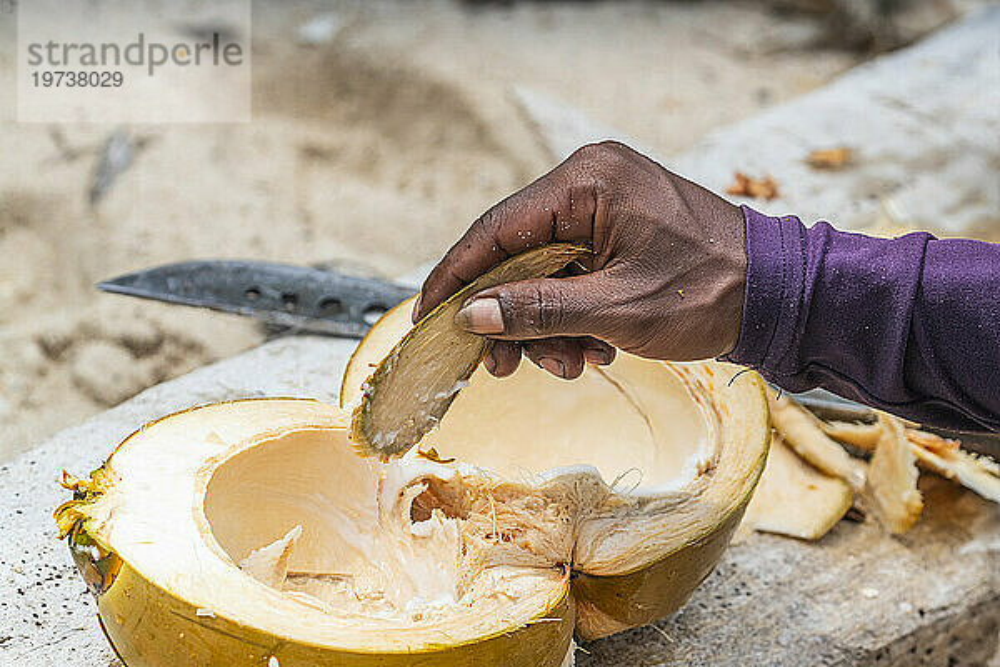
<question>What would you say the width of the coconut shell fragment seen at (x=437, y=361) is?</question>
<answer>1.5 inches</answer>
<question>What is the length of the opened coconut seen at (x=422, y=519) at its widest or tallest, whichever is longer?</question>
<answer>13.3 inches</answer>
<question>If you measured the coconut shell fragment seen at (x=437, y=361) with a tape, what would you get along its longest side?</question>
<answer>5.4 inches</answer>
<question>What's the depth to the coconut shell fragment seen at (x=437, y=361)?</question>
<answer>31.0 inches</answer>
